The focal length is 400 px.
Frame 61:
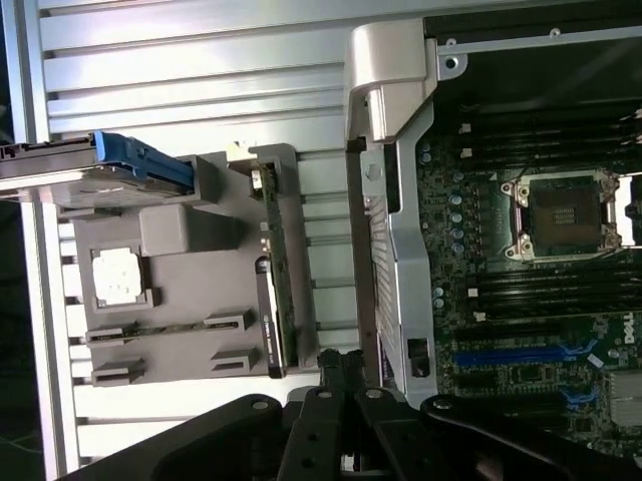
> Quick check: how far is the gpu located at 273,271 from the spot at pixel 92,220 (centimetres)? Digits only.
20.2
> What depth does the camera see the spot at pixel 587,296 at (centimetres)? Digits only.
33.4
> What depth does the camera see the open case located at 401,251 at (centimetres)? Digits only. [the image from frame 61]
20.0
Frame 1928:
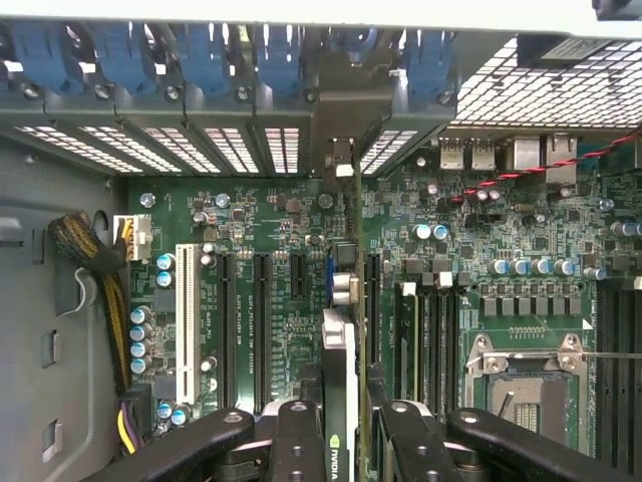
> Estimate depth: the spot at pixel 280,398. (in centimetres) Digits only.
22.8
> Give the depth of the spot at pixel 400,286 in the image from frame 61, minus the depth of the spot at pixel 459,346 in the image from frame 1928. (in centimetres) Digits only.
-3.7
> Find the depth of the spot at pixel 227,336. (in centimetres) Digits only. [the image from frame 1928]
22.6
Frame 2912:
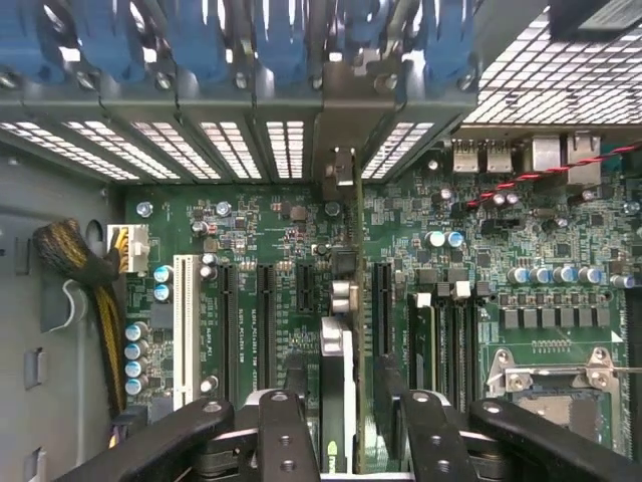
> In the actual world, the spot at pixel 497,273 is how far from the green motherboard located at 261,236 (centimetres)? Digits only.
13.2
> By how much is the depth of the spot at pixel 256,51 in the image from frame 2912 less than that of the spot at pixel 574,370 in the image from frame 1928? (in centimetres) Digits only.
13.3
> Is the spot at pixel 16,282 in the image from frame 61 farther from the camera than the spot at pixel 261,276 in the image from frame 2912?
Yes
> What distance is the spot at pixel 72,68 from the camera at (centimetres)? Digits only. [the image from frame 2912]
10.3
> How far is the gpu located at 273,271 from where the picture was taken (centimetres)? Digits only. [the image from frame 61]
28.6
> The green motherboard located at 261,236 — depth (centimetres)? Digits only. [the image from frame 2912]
21.5
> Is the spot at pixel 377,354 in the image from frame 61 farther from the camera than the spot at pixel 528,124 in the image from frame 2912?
Yes
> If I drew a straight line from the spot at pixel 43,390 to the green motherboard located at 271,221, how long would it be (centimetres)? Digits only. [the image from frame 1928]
13.2
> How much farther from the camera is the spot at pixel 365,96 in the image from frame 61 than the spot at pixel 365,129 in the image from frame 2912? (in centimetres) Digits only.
8.5
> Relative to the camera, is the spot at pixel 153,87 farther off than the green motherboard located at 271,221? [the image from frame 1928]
No
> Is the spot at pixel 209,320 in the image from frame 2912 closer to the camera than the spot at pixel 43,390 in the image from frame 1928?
No
